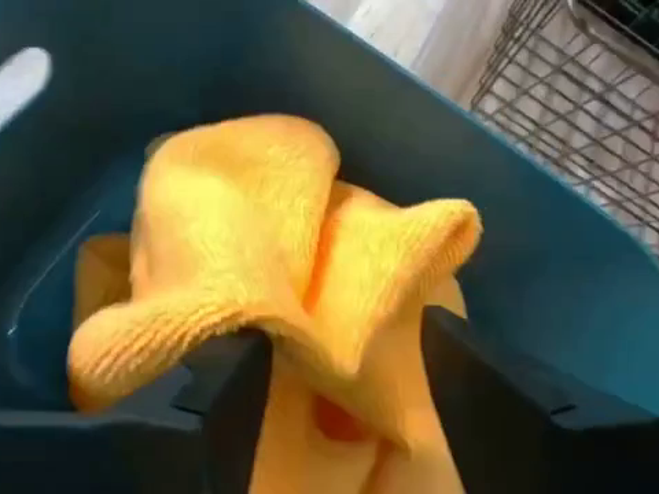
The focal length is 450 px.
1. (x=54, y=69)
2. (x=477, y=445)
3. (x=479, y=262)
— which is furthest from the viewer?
(x=479, y=262)

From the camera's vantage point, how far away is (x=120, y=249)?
0.217 metres

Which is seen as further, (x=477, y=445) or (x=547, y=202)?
(x=547, y=202)

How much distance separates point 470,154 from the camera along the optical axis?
0.616 feet

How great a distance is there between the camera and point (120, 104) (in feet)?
0.649

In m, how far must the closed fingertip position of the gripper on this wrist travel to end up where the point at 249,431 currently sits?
0.038

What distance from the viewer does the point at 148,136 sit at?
22.7 cm

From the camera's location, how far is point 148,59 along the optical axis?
185 mm

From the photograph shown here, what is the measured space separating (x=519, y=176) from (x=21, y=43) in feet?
0.621

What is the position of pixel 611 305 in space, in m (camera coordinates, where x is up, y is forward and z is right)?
(-0.026, 0.201, 0.125)

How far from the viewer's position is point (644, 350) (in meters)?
0.190

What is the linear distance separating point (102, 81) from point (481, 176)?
165mm

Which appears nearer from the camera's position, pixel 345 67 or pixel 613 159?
pixel 345 67

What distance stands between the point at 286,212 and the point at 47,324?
5.79 inches

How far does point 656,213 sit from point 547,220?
269mm

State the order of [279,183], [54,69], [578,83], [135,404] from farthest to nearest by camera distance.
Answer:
[578,83] > [54,69] > [279,183] > [135,404]

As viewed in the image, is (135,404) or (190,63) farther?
(190,63)

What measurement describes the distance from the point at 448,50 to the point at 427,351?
33.5 centimetres

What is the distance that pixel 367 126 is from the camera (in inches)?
7.66

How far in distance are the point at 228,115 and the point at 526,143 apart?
258 mm

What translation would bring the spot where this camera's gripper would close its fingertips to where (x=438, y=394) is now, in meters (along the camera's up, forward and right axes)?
(-0.011, -0.014, 0.017)

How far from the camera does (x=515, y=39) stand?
0.364m

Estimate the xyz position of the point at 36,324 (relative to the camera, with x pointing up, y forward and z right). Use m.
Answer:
(-0.036, 0.199, -0.136)

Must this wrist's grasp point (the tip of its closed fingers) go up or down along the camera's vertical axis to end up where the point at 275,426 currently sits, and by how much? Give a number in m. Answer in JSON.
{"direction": "down", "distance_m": 0.031}

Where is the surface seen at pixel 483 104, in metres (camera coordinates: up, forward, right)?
(0.114, 0.362, 0.124)

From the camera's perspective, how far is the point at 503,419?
2.81 inches

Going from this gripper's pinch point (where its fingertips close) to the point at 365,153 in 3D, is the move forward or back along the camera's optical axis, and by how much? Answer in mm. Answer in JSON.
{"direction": "forward", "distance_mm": 95}
